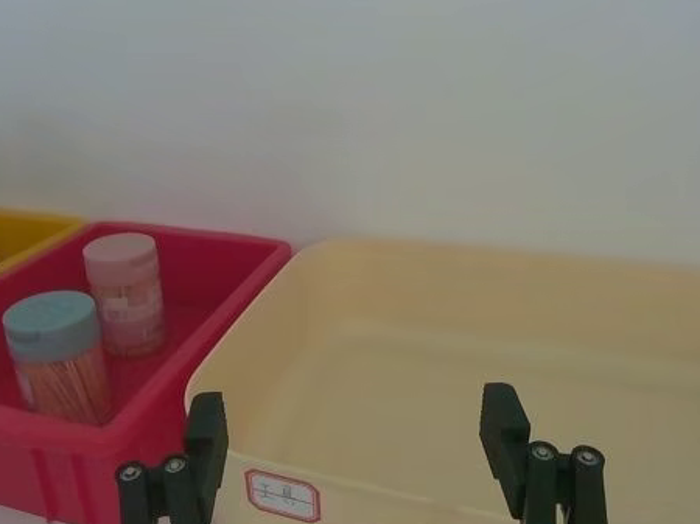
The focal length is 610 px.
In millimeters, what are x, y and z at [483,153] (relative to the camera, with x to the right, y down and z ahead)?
(90, -74, 421)

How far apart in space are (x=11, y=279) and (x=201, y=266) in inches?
5.34

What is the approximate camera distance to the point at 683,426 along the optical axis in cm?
36.4

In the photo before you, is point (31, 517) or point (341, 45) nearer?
point (31, 517)

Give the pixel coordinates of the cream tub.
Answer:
(355,411)

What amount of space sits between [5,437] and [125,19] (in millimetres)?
309

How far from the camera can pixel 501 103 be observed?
40.5 centimetres

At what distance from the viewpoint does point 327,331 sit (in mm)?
452

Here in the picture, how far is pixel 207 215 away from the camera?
0.488 meters

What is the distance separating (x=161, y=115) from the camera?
464mm

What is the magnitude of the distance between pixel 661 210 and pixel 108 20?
1.343 feet

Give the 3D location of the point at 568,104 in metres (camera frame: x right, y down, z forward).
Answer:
(0.139, -0.100, 0.394)

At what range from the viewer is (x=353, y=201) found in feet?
1.496

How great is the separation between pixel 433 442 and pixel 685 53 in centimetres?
27.5

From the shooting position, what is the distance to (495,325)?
447 mm

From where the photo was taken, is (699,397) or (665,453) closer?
(665,453)

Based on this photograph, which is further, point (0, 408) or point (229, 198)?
point (229, 198)

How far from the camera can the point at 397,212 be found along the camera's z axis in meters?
0.451
